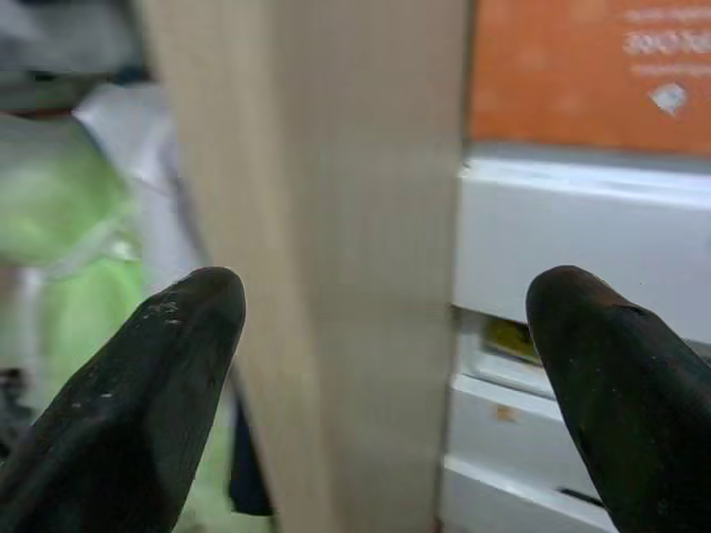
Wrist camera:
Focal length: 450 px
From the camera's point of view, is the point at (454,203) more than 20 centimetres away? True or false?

True.

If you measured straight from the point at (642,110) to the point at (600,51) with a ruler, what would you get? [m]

0.057 metres.

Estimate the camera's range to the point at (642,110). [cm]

35.5 centimetres.

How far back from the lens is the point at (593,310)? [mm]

77 millimetres.

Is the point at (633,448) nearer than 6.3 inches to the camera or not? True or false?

True.

